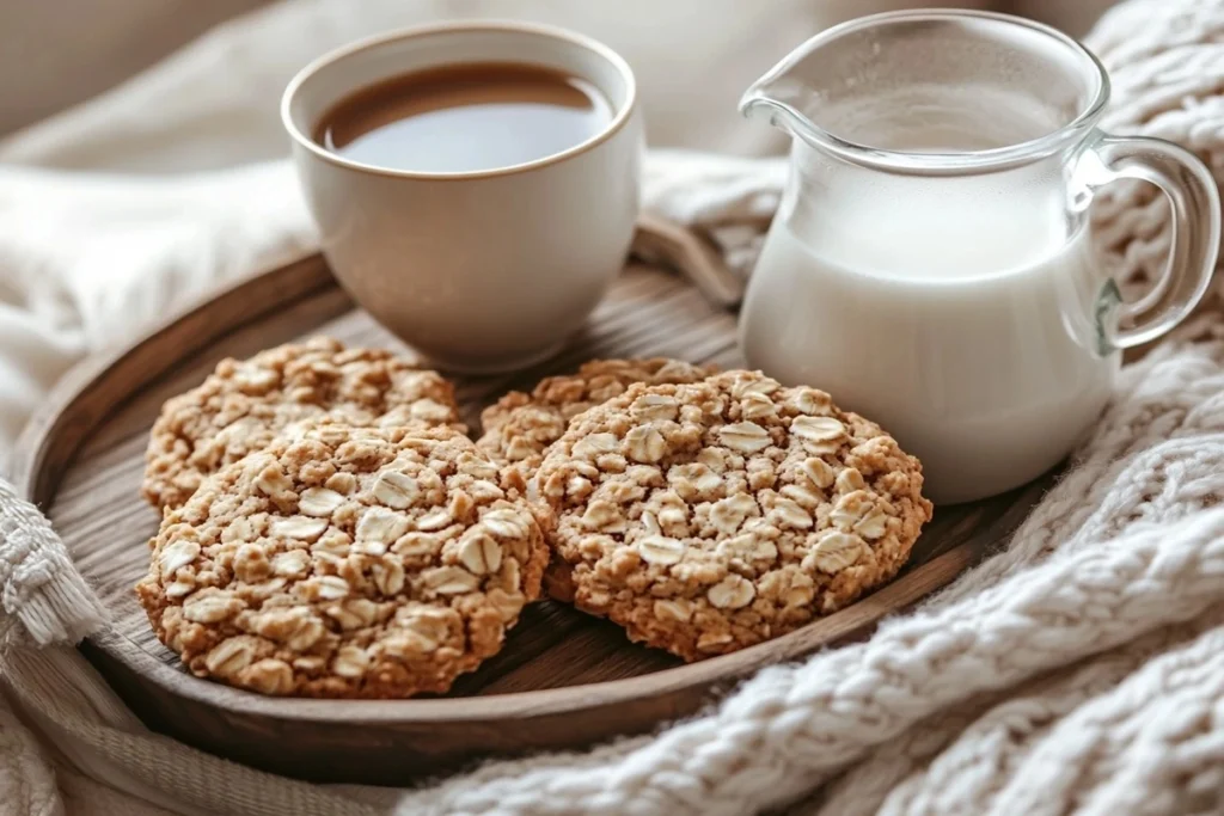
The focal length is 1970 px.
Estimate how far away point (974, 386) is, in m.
0.441
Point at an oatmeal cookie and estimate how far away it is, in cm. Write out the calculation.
Pixel: (346, 564)
Edge pixels: (136, 590), (540, 539)
Apparent size = sqrt((540 - 136)^2 + (590 - 539)^2) = 407 px
Real size: about 8.5 cm
Depth = focal length * real size / apparent size = 1970 * 8.5 / 407 = 41.1 cm
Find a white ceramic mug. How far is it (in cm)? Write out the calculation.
Pixel: (477, 221)
Edge pixels: (292, 83), (603, 293)
Apparent size = sqrt((603 - 292)^2 + (293 - 83)^2) = 375 px
Real size: about 9.2 cm
Depth = focal length * real size / apparent size = 1970 * 9.2 / 375 = 48.3 cm
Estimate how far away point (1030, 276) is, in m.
0.435
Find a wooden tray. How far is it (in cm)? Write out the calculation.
Pixel: (544, 646)
Edge pixels: (22, 485), (977, 558)
Apparent size = sqrt((977 - 22)^2 + (558 - 485)^2) = 958 px
Real size: about 20.9 cm
Depth = focal length * real size / apparent size = 1970 * 20.9 / 958 = 43.0 cm
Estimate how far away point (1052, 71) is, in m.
0.456
